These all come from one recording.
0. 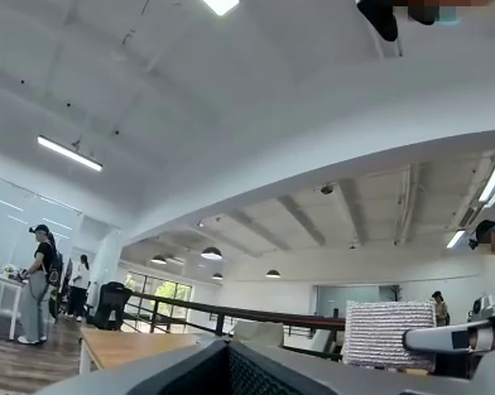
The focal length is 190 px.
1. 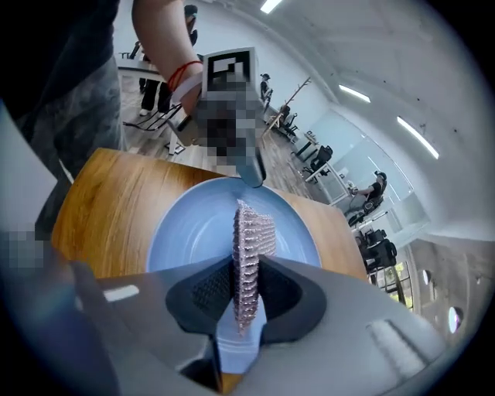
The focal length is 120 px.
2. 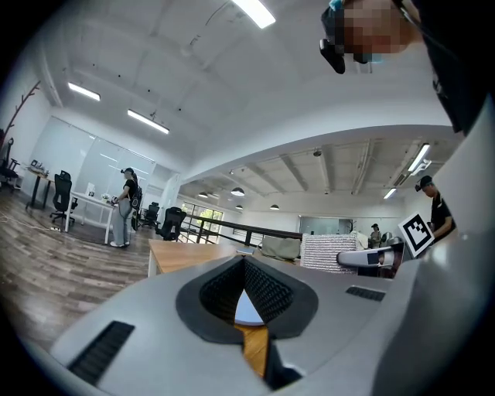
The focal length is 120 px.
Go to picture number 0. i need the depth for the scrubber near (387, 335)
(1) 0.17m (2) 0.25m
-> (1)
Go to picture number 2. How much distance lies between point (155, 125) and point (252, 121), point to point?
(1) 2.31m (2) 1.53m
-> (1)
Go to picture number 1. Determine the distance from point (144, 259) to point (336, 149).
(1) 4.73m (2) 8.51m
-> (1)
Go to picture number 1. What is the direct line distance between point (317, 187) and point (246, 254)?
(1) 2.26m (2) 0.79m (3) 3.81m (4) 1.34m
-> (3)
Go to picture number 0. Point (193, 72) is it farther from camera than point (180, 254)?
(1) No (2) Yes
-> (1)
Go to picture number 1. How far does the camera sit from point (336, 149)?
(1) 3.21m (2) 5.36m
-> (1)
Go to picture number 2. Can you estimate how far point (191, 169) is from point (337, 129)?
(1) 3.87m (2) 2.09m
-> (1)
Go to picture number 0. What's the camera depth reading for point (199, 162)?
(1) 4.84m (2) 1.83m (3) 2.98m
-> (3)
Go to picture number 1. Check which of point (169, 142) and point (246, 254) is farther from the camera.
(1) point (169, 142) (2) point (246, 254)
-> (1)
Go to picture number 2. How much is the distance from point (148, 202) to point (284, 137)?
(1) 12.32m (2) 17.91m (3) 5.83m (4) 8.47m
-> (3)
